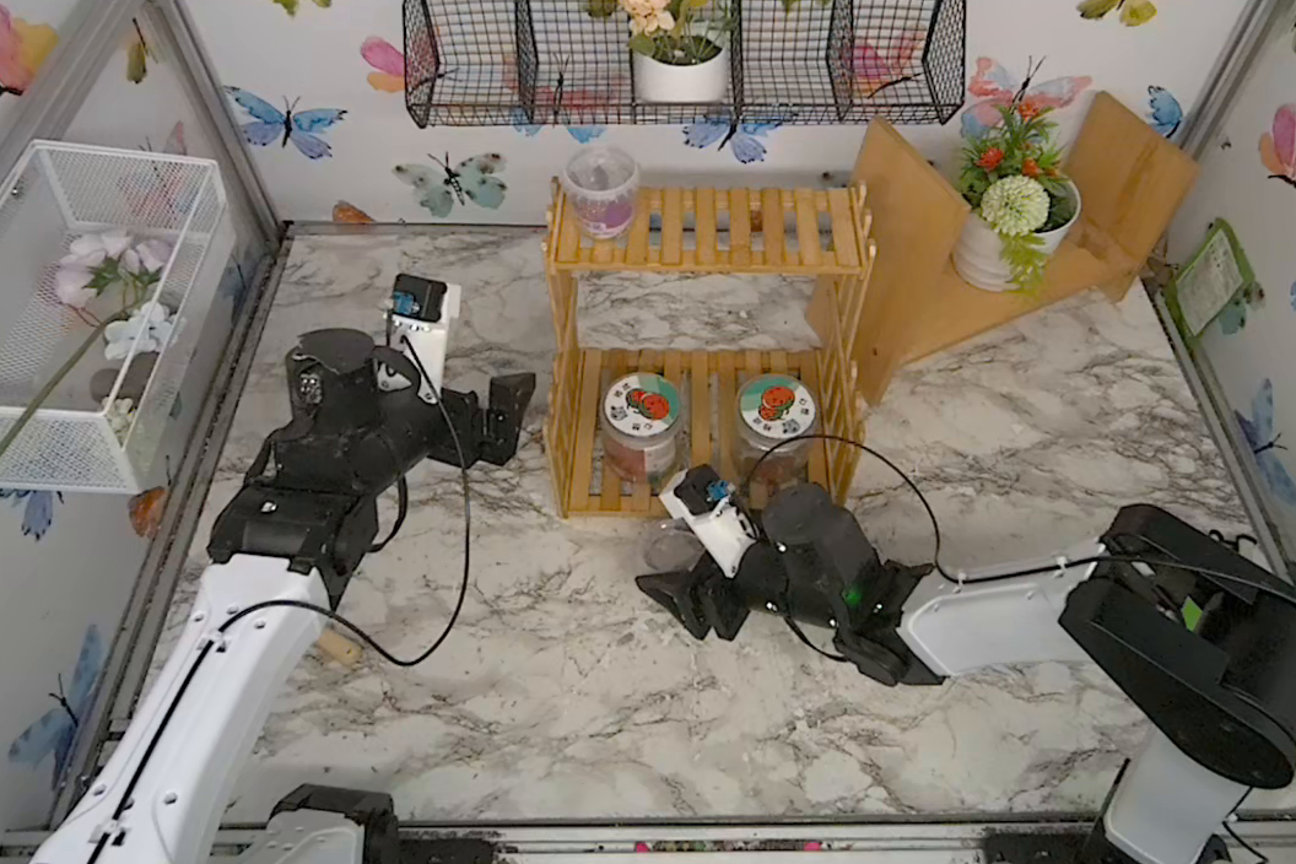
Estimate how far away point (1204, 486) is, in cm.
99.2
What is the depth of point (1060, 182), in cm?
100.6
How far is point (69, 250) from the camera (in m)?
0.726
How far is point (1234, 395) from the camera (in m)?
1.112
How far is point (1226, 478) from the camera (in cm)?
100.3
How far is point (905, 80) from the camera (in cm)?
111.0
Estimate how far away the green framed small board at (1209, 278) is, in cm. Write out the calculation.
Actual span ~ 12.0 cm
Opposite edges: (1175, 313), (1243, 244)
Apparent span = sqrt((1243 - 1175)**2 + (313 - 244)**2) = 97 px
Focal length ~ 930 px
Depth = focal length * actual span / apparent span = 930 * 12.0 / 97 = 115.1 cm
